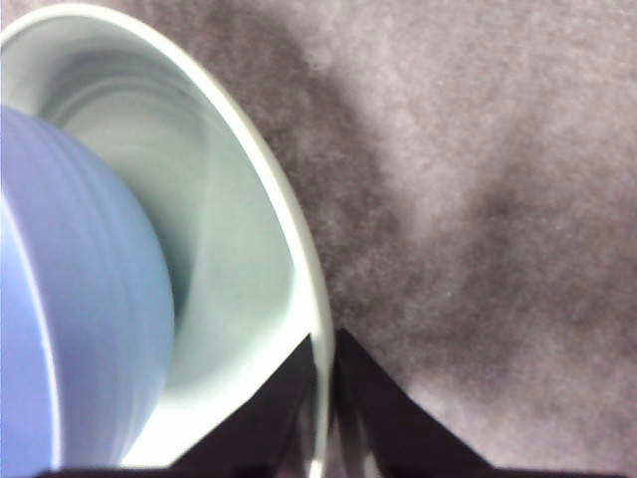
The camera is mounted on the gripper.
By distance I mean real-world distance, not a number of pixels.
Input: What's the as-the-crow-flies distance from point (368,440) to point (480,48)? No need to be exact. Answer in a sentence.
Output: That's roughly 3 inches.
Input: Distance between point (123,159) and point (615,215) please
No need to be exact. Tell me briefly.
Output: About 5 inches, straight-line.
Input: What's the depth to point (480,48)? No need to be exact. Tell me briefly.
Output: Estimated at 4 inches.
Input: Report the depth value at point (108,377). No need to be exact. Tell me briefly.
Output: 4 inches or so.
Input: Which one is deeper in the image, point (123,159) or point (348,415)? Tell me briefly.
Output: Looks like point (123,159).
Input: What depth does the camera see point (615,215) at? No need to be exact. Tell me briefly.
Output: Depth: 3 inches.
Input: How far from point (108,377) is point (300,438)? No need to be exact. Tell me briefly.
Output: Looks like 2 inches.
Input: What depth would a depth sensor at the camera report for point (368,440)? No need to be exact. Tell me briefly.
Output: Looks like 3 inches.
